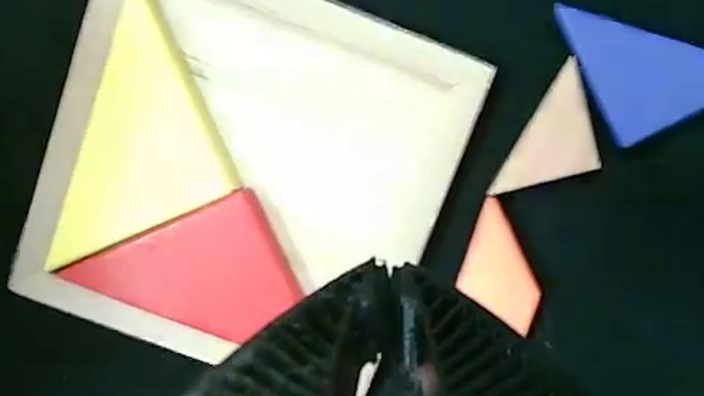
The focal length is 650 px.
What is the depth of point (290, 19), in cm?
19.8
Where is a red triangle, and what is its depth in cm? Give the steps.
Pixel: (181, 269)
Endpoints: (156, 228), (201, 330)
Apparent span = √((201 - 156)² + (330 - 228)²) = 111 px
Physical span ≈ 3.6 cm
Distance = focal length · physical span / apparent span = 650 · 3.6 / 111 = 21.1 cm
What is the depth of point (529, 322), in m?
0.211
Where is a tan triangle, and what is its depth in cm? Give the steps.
Pixel: (558, 141)
Endpoints: (527, 122), (600, 166)
Apparent span = √((600 - 527)² + (166 - 122)²) = 85 px
Physical span ≈ 2.7 cm
Distance = focal length · physical span / apparent span = 650 · 2.7 / 85 = 20.6 cm
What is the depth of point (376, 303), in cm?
12.0
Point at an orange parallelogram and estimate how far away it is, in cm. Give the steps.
Pixel: (498, 269)
Endpoints: (467, 251), (536, 276)
Apparent span = √((536 - 467)² + (276 - 251)²) = 73 px
Physical span ≈ 2.4 cm
Distance = focal length · physical span / apparent span = 650 · 2.4 / 73 = 21.4 cm
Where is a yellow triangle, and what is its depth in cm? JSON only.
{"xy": [129, 141], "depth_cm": 20.3}
